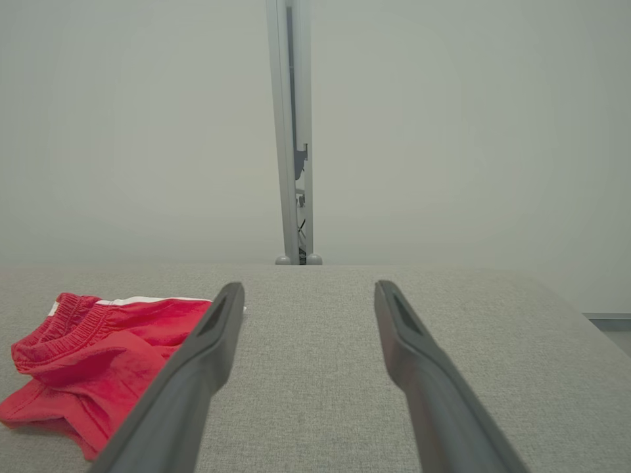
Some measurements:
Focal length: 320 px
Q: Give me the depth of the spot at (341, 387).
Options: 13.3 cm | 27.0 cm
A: 27.0 cm
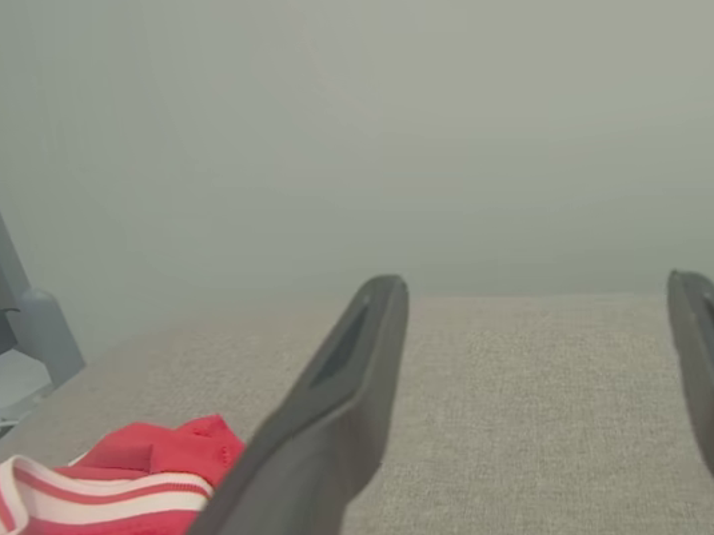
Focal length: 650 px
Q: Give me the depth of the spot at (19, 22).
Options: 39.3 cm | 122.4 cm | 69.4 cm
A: 69.4 cm
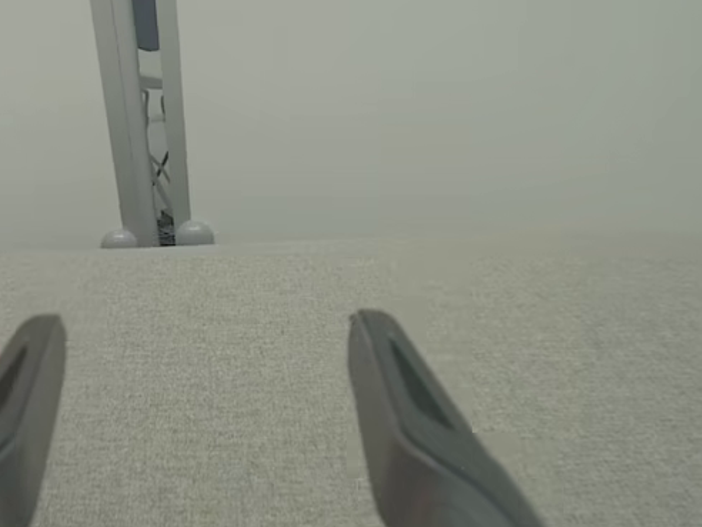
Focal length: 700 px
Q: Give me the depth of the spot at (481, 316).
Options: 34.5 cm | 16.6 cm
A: 34.5 cm
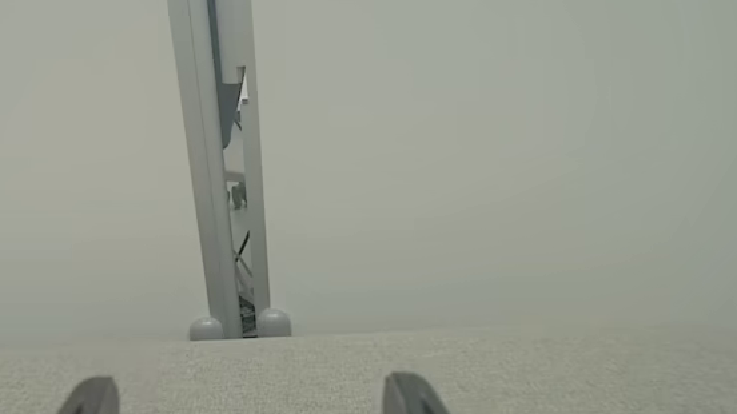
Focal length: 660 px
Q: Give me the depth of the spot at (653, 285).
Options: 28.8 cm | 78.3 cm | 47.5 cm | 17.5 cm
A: 78.3 cm
